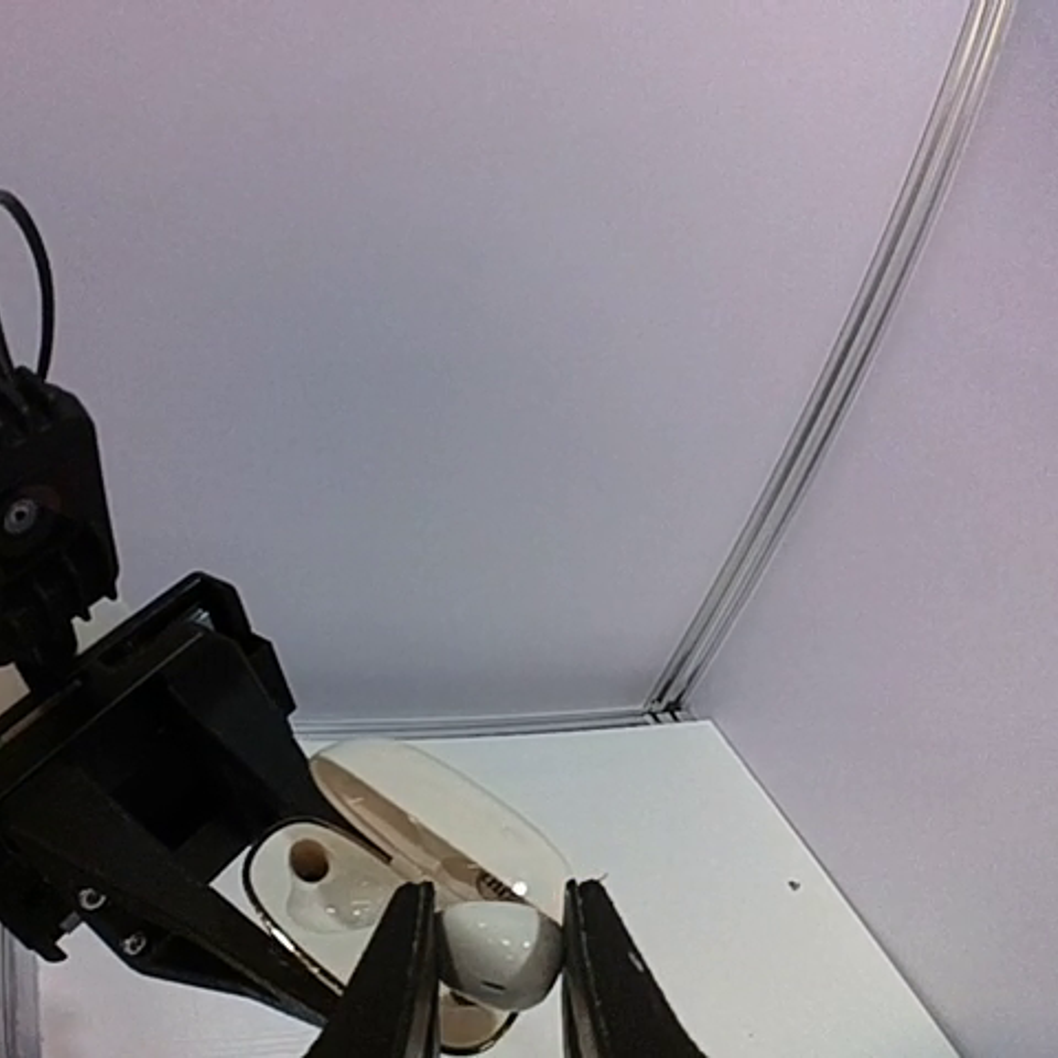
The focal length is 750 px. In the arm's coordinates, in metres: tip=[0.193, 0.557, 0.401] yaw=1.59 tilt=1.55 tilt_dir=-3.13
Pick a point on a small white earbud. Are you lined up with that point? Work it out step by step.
Small white earbud: pixel (501, 948)
Where the gripper would land if lowered vertically: (455, 982)
Offset right in the picture ≈ -0.002 m
Offset up in the picture ≈ -0.011 m (as if seen from straight overhead; perspective puts the point's pixel above the landing spot)
Picture right, in the arm's axes = (cos(yaw), sin(yaw)) = (cos(1.59), sin(1.59)) = (-0.019, 1.000)
Picture up, in the arm's axes = (-sin(yaw), cos(yaw)) = (-1.000, -0.019)
Move = offset right × picture right + offset up × picture up = -0.002 × (-0.019, 1.000) + (-0.011) × (-1.000, -0.019) = (0.011, -0.002) m
Goal = tip + move = (0.193, 0.557) + (0.011, -0.002) = (0.204, 0.555) m
Distance to move = √(0.011² + (-0.002)²) = 0.011 m
Lined up (within 0.02 m)? 0.011 < 0.02, so yes
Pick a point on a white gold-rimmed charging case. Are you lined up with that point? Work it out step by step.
White gold-rimmed charging case: pixel (320, 887)
Where the gripper would land if lowered vertically: (455, 982)
Offset right in the picture ≈ -0.023 m
Offset up in the picture ≈ 0.016 m
Picture right, in the arm's axes = (cos(yaw), sin(yaw)) = (cos(1.59), sin(1.59)) = (-0.019, 1.000)
Picture up, in the arm's axes = (-sin(yaw), cos(yaw)) = (-1.000, -0.019)
Move = offset right × picture right + offset up × picture up = -0.023 × (-0.019, 1.000) + 0.016 × (-1.000, -0.019) = (-0.016, -0.023) m
Goal = tip + move = (0.193, 0.557) + (-0.016, -0.023) = (0.177, 0.534) m
Distance to move = √((-0.016)² + (-0.023)²) = 0.028 m
Lined up (within 0.02 m)? 0.028 ≥ 0.02, so no
